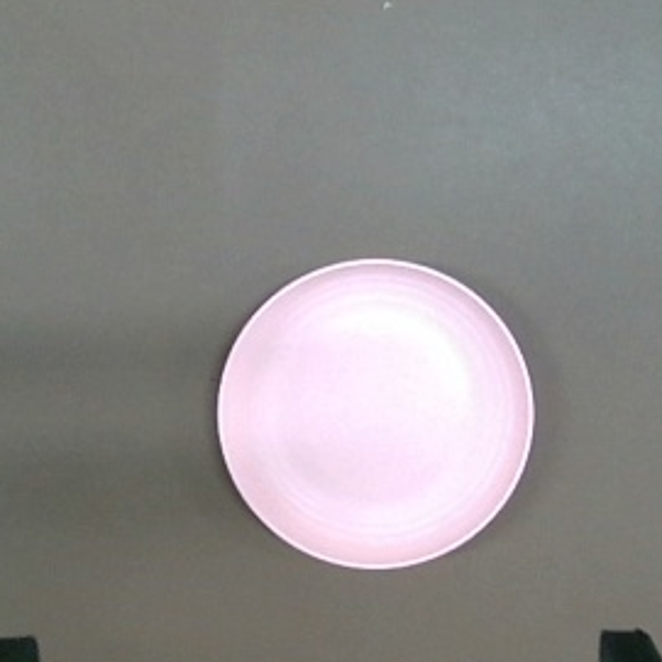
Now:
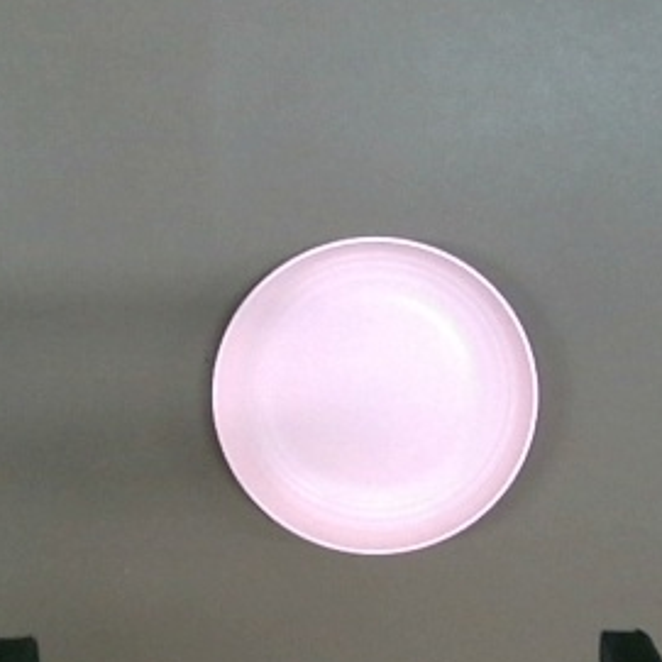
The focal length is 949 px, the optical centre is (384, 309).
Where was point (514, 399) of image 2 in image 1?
[510, 417]
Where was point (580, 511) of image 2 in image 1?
[575, 528]
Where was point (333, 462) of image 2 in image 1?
[334, 479]
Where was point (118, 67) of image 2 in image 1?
[130, 96]
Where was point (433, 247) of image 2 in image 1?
[432, 270]
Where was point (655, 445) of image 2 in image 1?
[648, 463]
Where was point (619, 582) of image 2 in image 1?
[614, 598]
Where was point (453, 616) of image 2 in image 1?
[451, 632]
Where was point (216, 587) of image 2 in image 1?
[219, 602]
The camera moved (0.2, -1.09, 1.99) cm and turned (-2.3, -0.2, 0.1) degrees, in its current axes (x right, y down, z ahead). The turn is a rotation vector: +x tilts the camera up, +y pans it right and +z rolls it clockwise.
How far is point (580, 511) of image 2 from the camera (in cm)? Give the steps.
Match in image 1: (575, 528)
Lens distortion: small
Corrected for the turn = (575, 528) rotated by (2.3, 0.2, -0.1) degrees = (577, 488)
Disparity in y = 488 - 511 = -23 px
Pixels from centre = 488 - 309 = 179 px
Depth = (focal length * move down - pixels from centre * move ahead) / disparity = (949 * (-1.09) - 179 * 1.99) / (-23) = (-1034.41 - 356.21) / (-23) = -1390.62 / (-23) = 60.5 cm
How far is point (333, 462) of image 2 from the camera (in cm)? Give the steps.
Match in image 1: (334, 479)
Lens distortion: small
Corrected for the turn = (334, 479) rotated by (2.3, 0.2, -0.1) degrees = (338, 440)
Disparity in y = 440 - 462 = -22 px
Pixels from centre = 440 - 309 = 131 px
Depth = (focal length * move down - pixels from centre * move ahead) / disparity = (949 * (-1.09) - 131 * 1.99) / (-22) = (-1034.41 - 260.69) / (-22) = -1295.1 / (-22) = 58.9 cm
